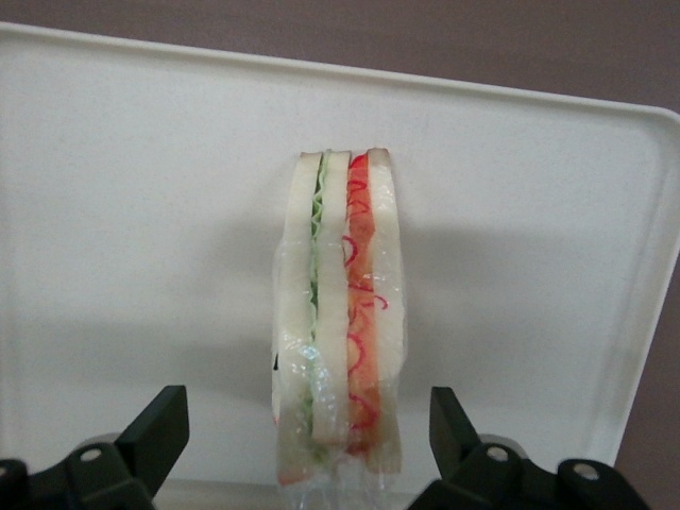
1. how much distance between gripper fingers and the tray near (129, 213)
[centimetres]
It's 13.5 cm.
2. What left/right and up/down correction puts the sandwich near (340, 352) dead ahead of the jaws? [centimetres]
1.1 cm to the right and 2.3 cm up in the tool frame.
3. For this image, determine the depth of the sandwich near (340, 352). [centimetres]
I'd say 14.4 cm.
